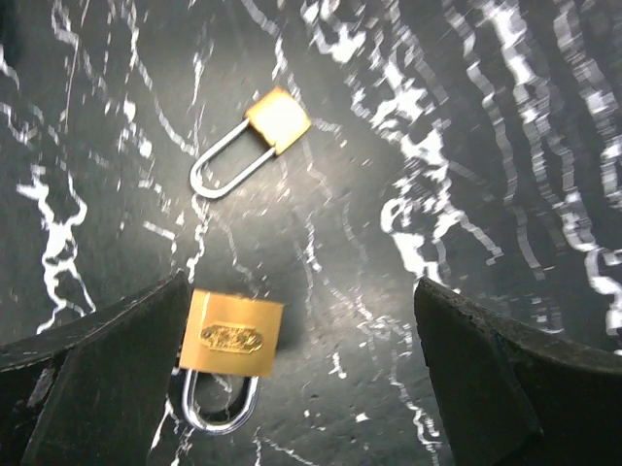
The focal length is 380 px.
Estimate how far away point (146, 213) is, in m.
0.202
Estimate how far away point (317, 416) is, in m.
0.219
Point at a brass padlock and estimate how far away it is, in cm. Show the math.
Pixel: (231, 330)
Edge pixels: (213, 434), (238, 297)
Size in the image = √((238 − 213)² + (434 − 297)²) = 139 px
Actual size ≈ 7.1 cm
Distance from the camera = focal length × actual size ÷ size in the image = 380 × 7.1 ÷ 139 = 19.4 cm
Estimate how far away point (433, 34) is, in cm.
25.5
